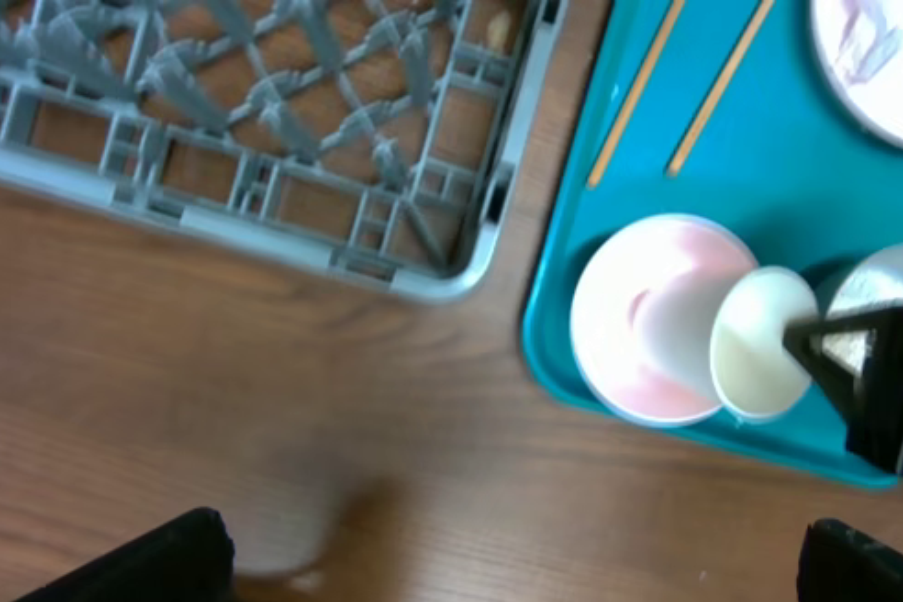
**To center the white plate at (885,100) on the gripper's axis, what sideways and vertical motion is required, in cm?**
24.3 cm to the right; 3.8 cm up

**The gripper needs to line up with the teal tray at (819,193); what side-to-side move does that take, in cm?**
20.2 cm to the right

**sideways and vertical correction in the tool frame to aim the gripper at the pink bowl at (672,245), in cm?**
9.1 cm to the right; 3.6 cm down

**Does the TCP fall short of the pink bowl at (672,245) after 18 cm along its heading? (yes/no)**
Yes

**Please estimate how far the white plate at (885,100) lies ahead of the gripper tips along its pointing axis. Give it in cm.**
34.9 cm

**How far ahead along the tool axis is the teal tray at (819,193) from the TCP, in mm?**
328 mm

